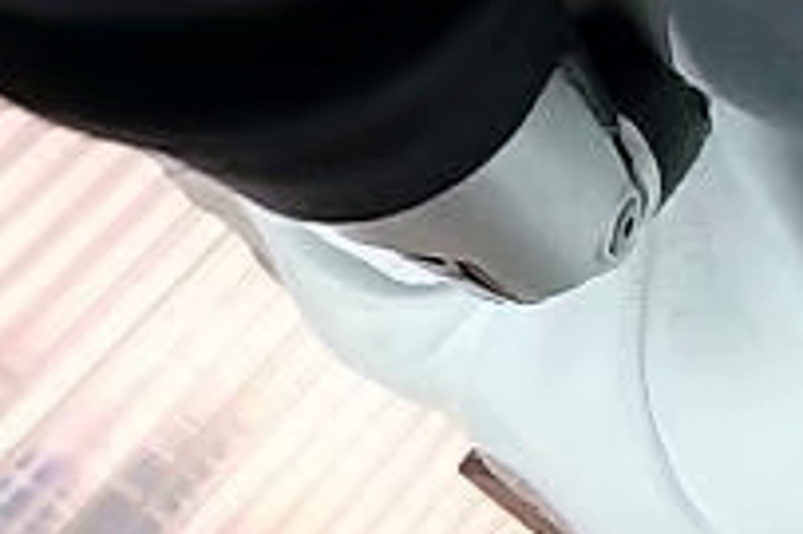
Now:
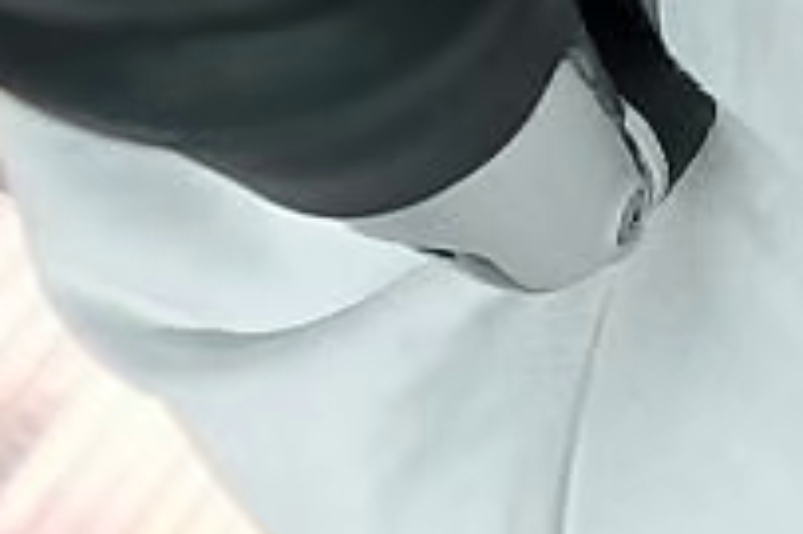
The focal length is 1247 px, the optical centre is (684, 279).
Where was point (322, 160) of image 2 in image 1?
on the gripper
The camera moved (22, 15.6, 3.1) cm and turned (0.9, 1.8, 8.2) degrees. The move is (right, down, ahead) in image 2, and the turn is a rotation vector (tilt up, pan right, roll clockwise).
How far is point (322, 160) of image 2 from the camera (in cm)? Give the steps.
Same point in image 1: it moves with the camera, so can't triangulate
Estimated depth ~ 8.5 cm
